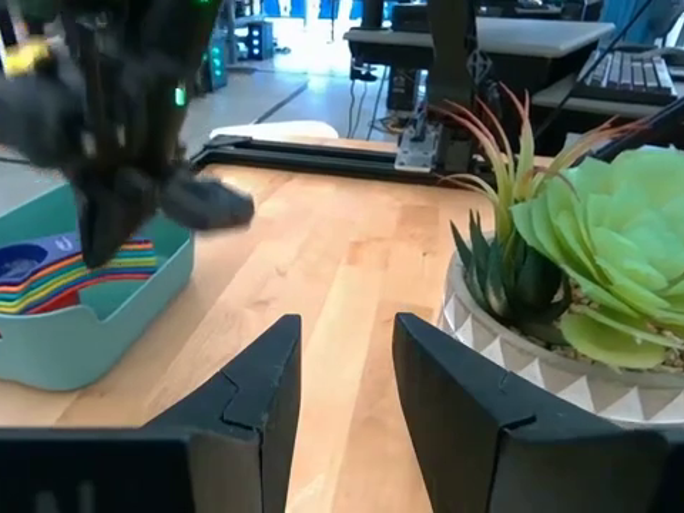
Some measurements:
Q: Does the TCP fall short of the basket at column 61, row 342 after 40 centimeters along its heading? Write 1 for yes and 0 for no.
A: 0
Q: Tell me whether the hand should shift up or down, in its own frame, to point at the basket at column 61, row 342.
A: Move down.
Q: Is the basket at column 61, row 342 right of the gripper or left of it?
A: I'm going with left.
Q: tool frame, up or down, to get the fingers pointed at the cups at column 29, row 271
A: It's down in the gripper's frame.
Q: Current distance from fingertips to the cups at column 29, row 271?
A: Looks like 28.6 centimeters.
